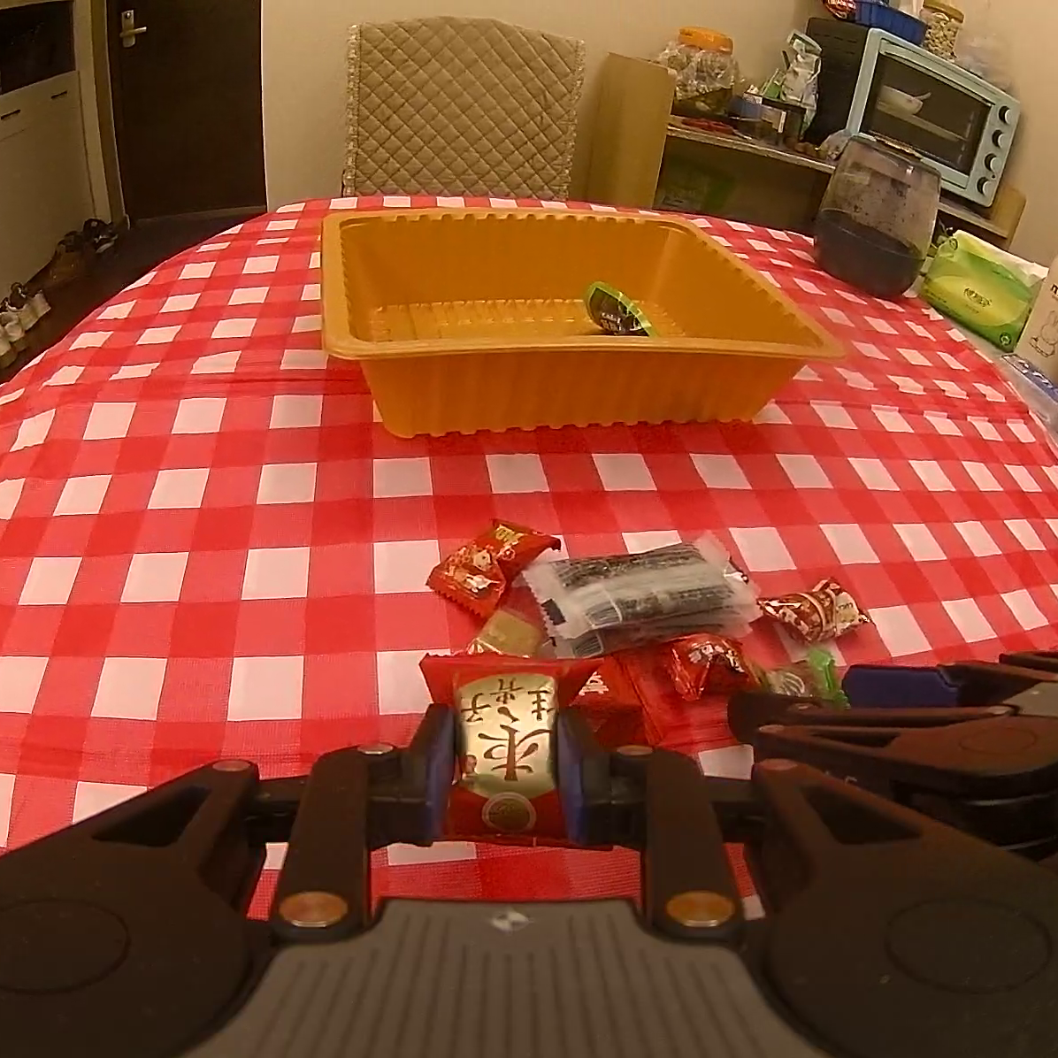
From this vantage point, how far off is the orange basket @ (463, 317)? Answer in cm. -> Around 42.7 cm
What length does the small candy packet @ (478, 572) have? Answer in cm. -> Around 4.2 cm
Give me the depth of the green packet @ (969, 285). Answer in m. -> Around 0.575 m
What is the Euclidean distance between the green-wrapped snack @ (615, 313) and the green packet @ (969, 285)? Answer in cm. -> Around 52.7 cm
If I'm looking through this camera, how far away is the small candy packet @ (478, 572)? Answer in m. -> Around 0.259 m
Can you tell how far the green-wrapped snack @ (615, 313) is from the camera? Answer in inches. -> Around 15.3 in
